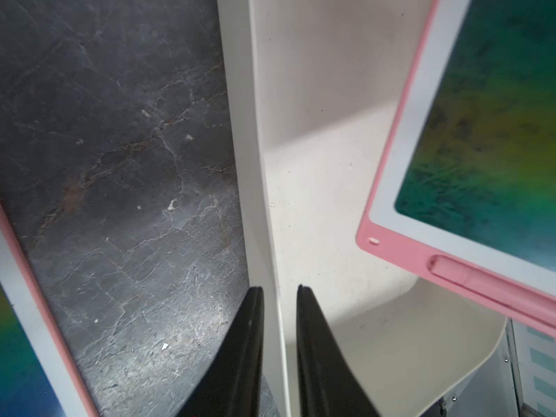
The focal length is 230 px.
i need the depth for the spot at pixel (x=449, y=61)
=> 7.4 cm
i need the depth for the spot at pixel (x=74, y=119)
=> 14.2 cm
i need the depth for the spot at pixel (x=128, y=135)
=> 15.5 cm
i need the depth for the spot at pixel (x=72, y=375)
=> 13.7 cm
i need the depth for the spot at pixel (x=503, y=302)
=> 9.1 cm
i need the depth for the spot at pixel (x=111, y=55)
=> 15.1 cm
